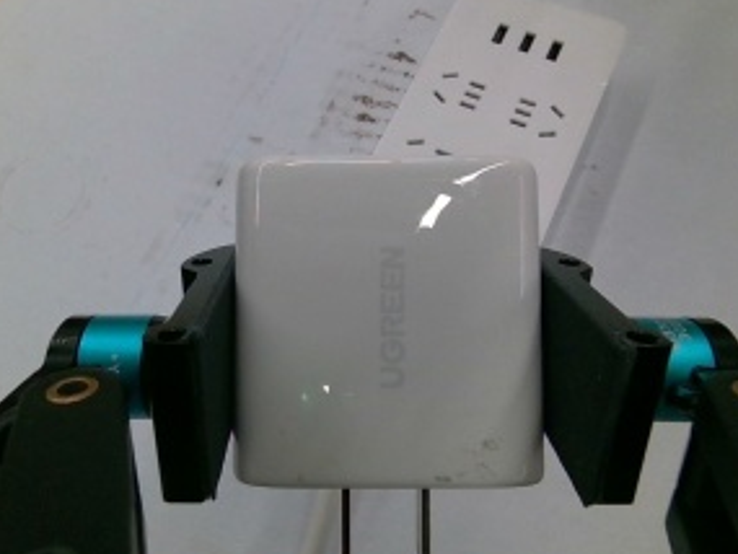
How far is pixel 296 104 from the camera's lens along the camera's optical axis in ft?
1.024

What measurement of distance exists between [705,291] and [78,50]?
14.55 inches

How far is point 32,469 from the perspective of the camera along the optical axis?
0.054m

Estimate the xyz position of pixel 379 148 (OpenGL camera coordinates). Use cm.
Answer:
(0.4, 6.0, -26.7)

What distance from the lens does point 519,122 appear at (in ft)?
0.884

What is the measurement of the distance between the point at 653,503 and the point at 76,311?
0.904ft

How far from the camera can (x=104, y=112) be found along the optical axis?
0.316m

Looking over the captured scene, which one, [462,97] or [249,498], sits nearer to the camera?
[249,498]

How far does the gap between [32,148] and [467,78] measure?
0.244 meters

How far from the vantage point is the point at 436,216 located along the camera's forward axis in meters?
0.079

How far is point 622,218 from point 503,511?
150mm

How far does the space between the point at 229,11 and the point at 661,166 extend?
0.852 ft

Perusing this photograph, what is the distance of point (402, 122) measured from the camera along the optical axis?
271mm

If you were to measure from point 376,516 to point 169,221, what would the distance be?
0.580ft

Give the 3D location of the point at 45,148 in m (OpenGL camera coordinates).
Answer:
(-0.186, 0.074, -0.309)

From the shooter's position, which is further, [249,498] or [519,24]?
[519,24]

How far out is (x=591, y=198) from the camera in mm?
286

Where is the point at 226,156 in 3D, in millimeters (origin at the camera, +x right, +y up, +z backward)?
(-78, 66, -302)

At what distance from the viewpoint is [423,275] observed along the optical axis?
7.8 centimetres

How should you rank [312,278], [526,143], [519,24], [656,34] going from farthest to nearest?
1. [656,34]
2. [519,24]
3. [526,143]
4. [312,278]

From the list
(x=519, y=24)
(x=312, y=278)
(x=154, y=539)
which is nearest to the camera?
(x=312, y=278)

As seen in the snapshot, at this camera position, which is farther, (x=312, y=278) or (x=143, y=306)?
(x=143, y=306)

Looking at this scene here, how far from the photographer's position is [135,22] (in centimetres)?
34.0
